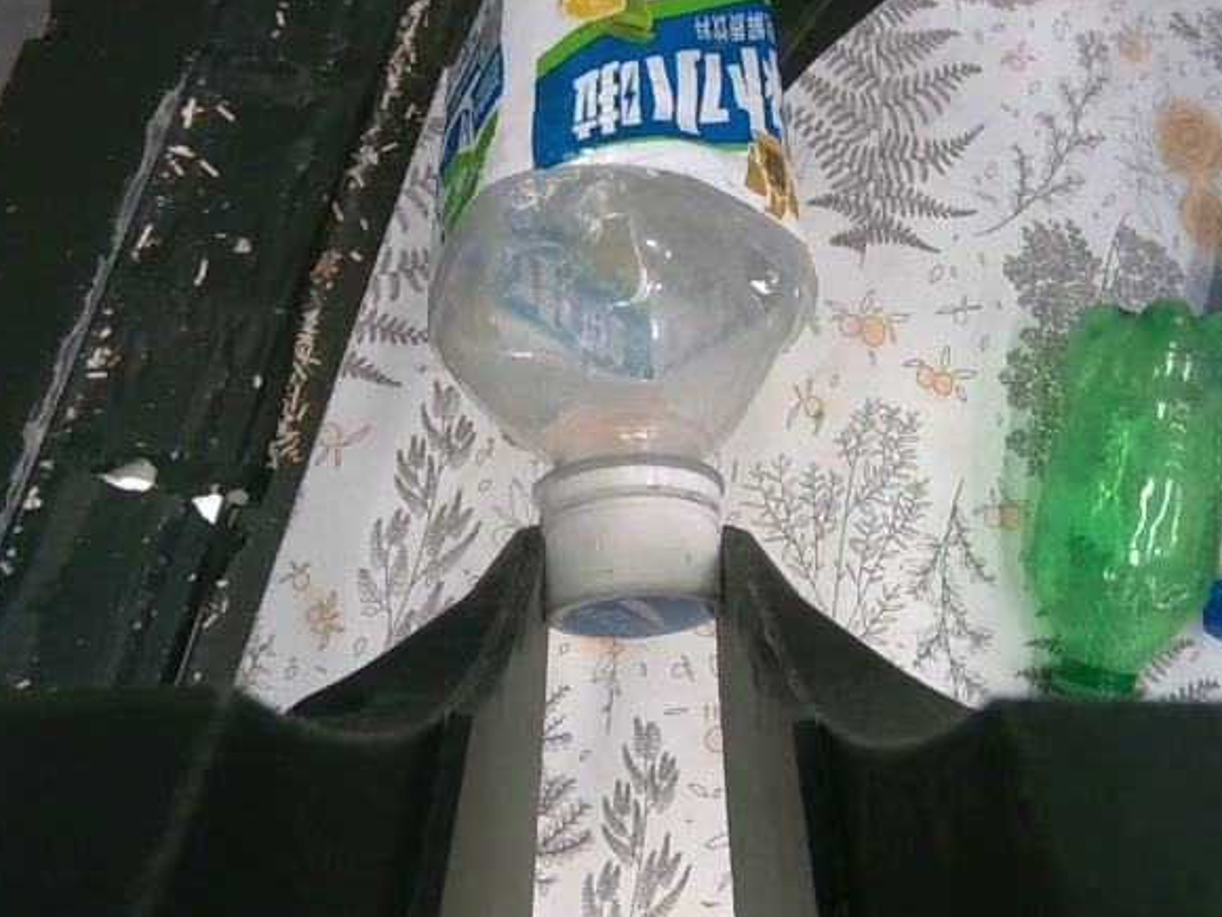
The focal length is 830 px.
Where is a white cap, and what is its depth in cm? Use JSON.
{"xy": [631, 525], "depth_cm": 12.9}
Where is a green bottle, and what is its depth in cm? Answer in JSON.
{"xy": [1121, 549], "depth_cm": 29.0}
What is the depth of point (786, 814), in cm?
6.0
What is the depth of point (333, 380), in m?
0.31
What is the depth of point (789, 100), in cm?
35.5
